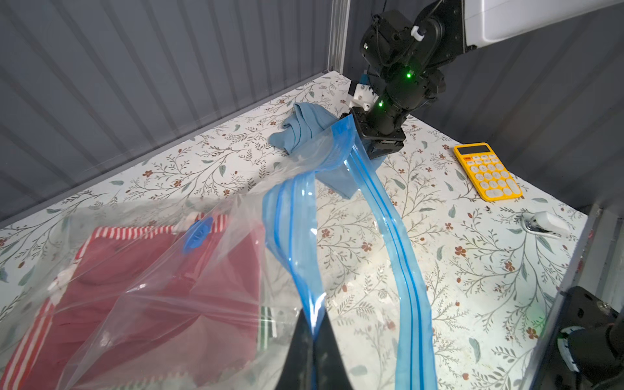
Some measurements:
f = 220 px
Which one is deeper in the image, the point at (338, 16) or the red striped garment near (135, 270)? the point at (338, 16)
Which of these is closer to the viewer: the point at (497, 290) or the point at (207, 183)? the point at (497, 290)
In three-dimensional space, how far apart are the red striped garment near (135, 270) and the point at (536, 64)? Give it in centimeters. 77.0 cm
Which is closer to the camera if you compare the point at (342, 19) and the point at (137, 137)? the point at (137, 137)
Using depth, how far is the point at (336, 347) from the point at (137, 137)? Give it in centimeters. 60.8 cm
